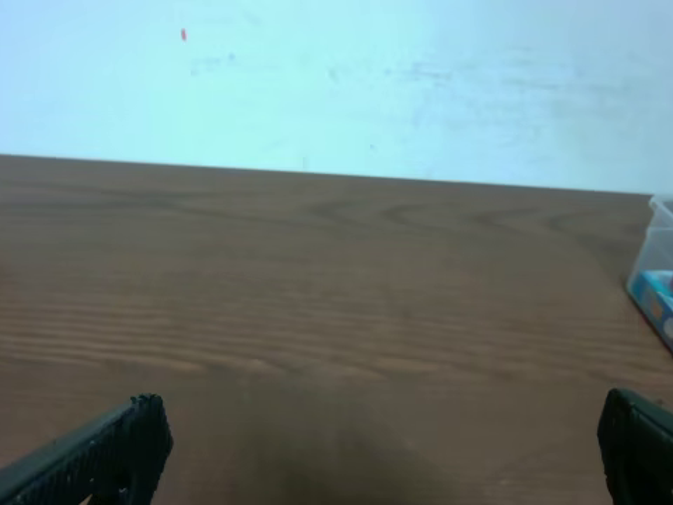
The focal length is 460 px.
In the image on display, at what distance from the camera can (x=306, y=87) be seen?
0.577 metres

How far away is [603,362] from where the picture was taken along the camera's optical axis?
36.4cm

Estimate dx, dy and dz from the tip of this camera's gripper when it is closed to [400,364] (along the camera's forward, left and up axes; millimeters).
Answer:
(268, -45, -56)

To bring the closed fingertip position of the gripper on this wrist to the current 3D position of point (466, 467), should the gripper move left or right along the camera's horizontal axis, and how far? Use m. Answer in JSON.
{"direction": "right", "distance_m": 0.078}

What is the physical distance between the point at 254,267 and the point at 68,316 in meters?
0.163

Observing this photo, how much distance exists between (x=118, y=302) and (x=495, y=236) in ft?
1.306

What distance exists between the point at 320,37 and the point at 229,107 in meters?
0.149

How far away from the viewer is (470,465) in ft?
0.959

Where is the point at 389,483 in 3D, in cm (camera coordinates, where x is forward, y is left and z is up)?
(28.3, -3.3, -14.5)

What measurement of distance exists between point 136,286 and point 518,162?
49.4 centimetres

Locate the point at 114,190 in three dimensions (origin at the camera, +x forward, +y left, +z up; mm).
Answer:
(593, 277, 78)

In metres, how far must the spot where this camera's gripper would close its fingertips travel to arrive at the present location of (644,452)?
0.051

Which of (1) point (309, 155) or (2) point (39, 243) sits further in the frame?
(1) point (309, 155)

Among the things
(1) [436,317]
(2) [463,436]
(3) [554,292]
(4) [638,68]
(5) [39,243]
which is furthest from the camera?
(4) [638,68]

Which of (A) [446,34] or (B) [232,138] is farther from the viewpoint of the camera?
(B) [232,138]

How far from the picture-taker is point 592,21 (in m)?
0.504

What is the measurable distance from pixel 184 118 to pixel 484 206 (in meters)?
0.410

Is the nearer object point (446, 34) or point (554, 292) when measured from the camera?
point (554, 292)

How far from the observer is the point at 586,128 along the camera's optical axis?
22.62 inches

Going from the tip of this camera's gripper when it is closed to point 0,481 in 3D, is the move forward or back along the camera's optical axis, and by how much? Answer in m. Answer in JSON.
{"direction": "back", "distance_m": 0.031}

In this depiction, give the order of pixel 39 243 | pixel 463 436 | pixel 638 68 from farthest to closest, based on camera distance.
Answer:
1. pixel 638 68
2. pixel 39 243
3. pixel 463 436

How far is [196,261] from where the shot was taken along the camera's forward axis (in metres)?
0.471

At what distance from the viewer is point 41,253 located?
48.1cm

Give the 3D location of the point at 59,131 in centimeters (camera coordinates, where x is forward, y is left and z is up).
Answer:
(64.1, 37.1, 16.3)

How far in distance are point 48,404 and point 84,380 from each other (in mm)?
26

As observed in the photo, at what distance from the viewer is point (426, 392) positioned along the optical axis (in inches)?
13.38

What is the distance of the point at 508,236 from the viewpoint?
52.2cm
